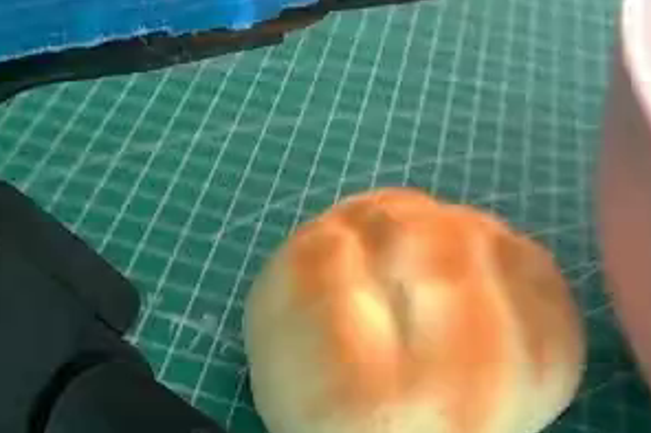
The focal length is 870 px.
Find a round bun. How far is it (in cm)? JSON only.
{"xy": [414, 337], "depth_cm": 17.6}
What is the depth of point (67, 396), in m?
0.083
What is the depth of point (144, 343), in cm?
21.4
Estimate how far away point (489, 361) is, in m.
0.177
